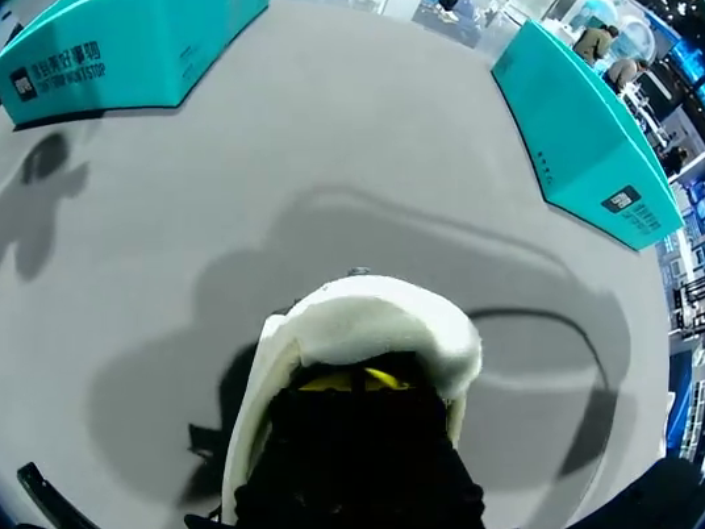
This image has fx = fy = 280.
From where the camera is, is the surface at (341, 74) the more distant one compared to the surface at (503, 463)?
yes
Of the surface at (138, 258) and the surface at (507, 283), which is a longer way from the camera? Reply in plain English.
I'd go with the surface at (507, 283).
Work out which of the surface at (461, 250) and the surface at (232, 419) is closer to the camera. Reply in plain English.
The surface at (232, 419) is closest.
What is the depth value of the surface at (188, 350)? Reply in plain English.
0.144 m from the camera.
Tell me how far it is between the surface at (341, 74) and the surface at (188, 350). Reply in plain English.
It's about 0.297 m.
